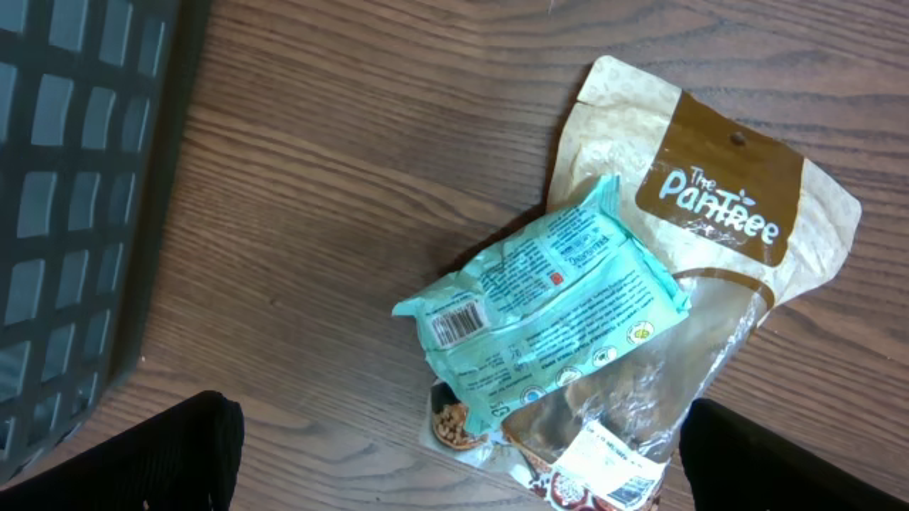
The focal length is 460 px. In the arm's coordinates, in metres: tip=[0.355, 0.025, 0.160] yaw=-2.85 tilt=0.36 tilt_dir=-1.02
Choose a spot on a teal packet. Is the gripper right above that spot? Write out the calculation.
Teal packet: at (563, 297)
Going straight down, the gripper lands at: (479, 295)
Offset right in the picture ≈ 0.039 m
Offset up in the picture ≈ 0.002 m
Picture right, in the arm's axes = (cos(yaw), sin(yaw)) = (cos(-2.85), sin(-2.85)) = (-0.958, -0.287)
Picture up, in the arm's axes = (-sin(yaw), cos(yaw)) = (0.287, -0.958)
Move = offset right * picture right + offset up * picture up = 0.039 * (-0.958, -0.287) + 0.002 * (0.287, -0.958) = (-0.037, -0.013) m
New position = tip + move = (0.355, 0.025) + (-0.037, -0.013) = (0.318, 0.012) m
Length of the move = sqrt((-0.037)^2 + (-0.013)^2) = 0.039 m
Lined up (within 0.02 m)? 0.039 >= 0.02, so no
